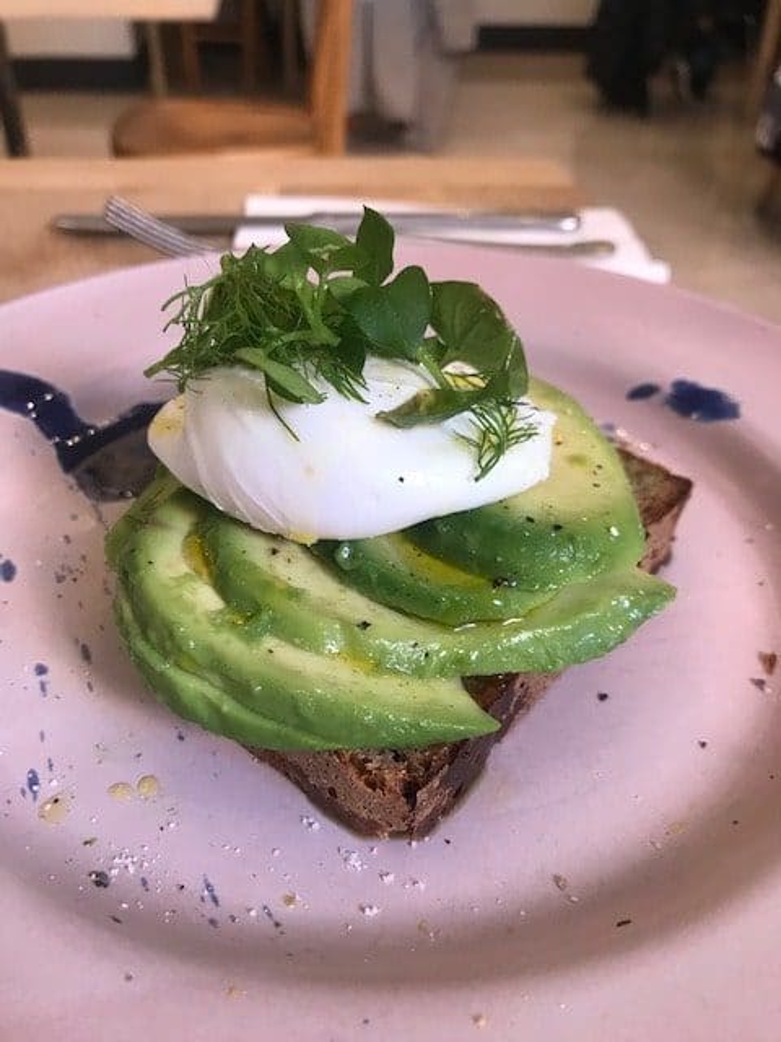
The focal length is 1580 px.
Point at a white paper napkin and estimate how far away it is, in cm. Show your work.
Location: (591, 228)
Endpoints: (246, 209), (669, 267)
Span in the image = sqrt((669 - 246)**2 + (267 - 209)**2) = 427 px
Physical span ~ 15.0 cm
Depth = focal length * physical span / span in the image = 1580 * 15.0 / 427 = 55.5 cm
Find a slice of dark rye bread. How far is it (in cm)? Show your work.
Location: (503, 696)
Endpoints: (347, 823), (689, 494)
Span in the image = sqrt((689 - 347)**2 + (823 - 494)**2) = 475 px
Physical span ~ 11.0 cm
Depth = focal length * physical span / span in the image = 1580 * 11.0 / 475 = 36.6 cm
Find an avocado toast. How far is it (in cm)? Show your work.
Location: (386, 593)
Endpoints: (225, 735), (552, 388)
Span in the image = sqrt((552 - 225)**2 + (735 - 388)**2) = 477 px
Physical span ~ 11.0 cm
Depth = focal length * physical span / span in the image = 1580 * 11.0 / 477 = 36.4 cm
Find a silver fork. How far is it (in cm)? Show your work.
Location: (191, 245)
Endpoints: (103, 215), (610, 249)
Span in the image = sqrt((610 - 103)**2 + (249 - 215)**2) = 508 px
Physical span ~ 16.3 cm
Depth = focal length * physical span / span in the image = 1580 * 16.3 / 508 = 50.7 cm
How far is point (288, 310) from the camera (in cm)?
36.6
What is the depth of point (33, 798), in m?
0.365
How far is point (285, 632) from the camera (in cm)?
35.5
